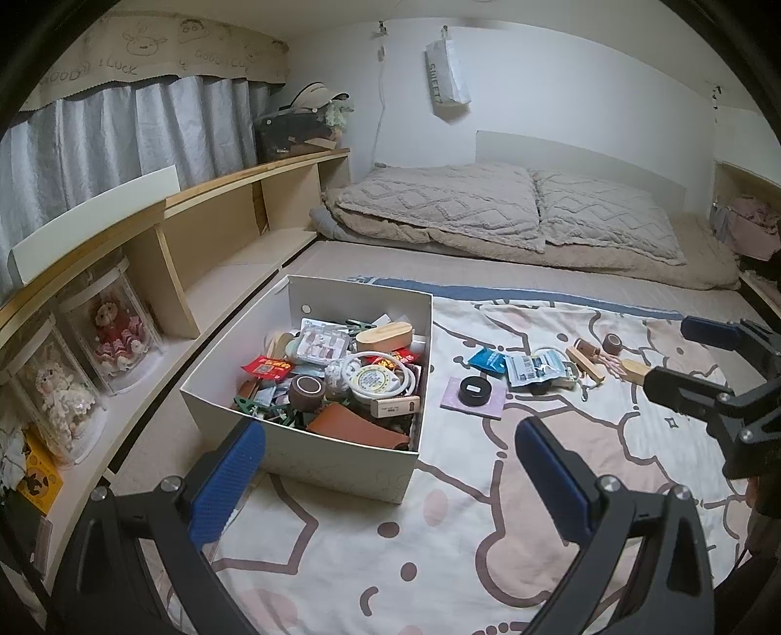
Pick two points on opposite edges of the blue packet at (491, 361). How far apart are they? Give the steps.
Physical span ≈ 6.0 cm
Endpoints: (473, 355), (506, 367)
Span in the image = √((506 - 473)² + (367 - 355)²) = 35 px
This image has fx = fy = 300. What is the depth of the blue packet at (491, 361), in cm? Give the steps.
Depth = focal length · physical span / span in the image = 300 · 6.0 / 35 = 51.4 cm
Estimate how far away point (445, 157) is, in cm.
109.8
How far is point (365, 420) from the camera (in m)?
0.313
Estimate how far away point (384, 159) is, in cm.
115.9
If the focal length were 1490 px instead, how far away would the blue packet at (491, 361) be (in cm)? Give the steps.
Depth = focal length · physical span / span in the image = 1490 · 6.0 / 35 = 255.4 cm
